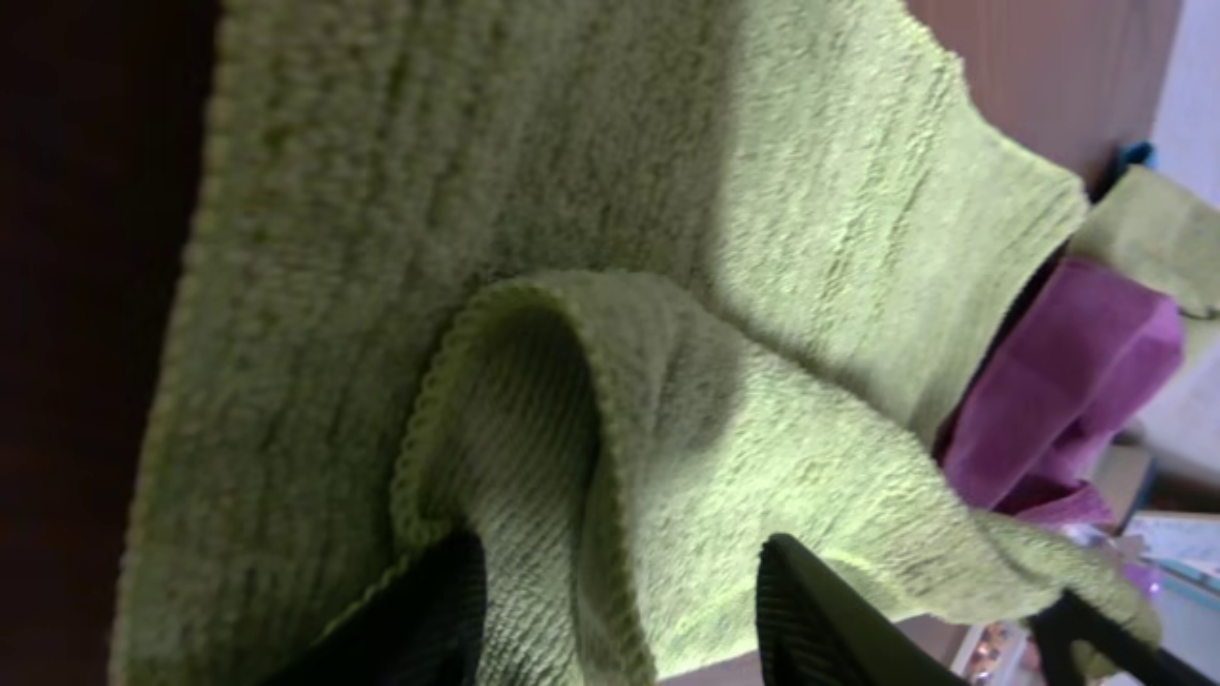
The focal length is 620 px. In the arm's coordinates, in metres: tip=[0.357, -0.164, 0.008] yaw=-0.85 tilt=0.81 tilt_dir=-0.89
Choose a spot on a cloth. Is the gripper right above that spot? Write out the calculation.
Cloth: pixel (1087, 359)
Spot straight below the gripper: (608, 563)
Gap right in the picture ≈ 0.320 m
Gap up in the picture ≈ -0.078 m, ignoring height (the point only appears above the landing spot because of the viewpoint)
Picture right, in the arm's axes = (cos(yaw), sin(yaw)) = (cos(-0.85), sin(-0.85)) = (0.660, -0.751)
Picture up, in the arm's axes = (-sin(yaw), cos(yaw)) = (0.751, 0.660)
Move = gap right * picture right + gap up * picture up = 0.320 * (0.660, -0.751) + (-0.078) * (0.751, 0.660) = (0.153, -0.292) m
Goal = tip + move = (0.357, -0.164) + (0.153, -0.292) = (0.510, -0.456) m
Distance to move = sqrt(0.153^2 + (-0.292)^2) = 0.330 m
Lined up (within 0.02 m)? 0.330 >= 0.02, so no
